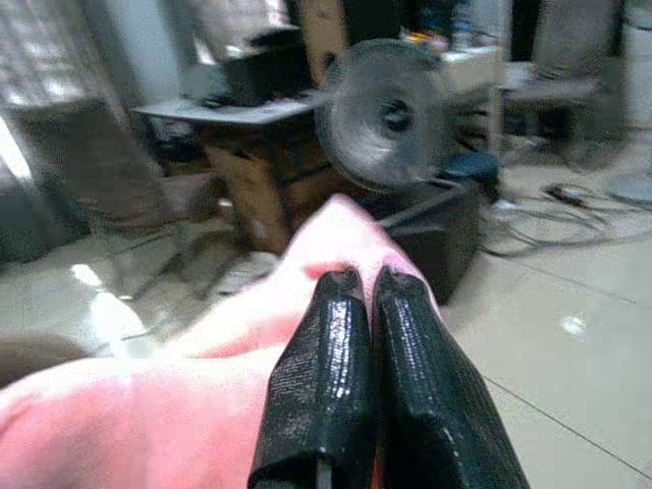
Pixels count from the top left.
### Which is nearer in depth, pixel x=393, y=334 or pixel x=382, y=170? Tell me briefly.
Closer: pixel x=393, y=334

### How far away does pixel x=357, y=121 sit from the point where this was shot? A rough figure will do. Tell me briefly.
Around 117 cm.

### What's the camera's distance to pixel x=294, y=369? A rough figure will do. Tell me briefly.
Maybe 7 cm.

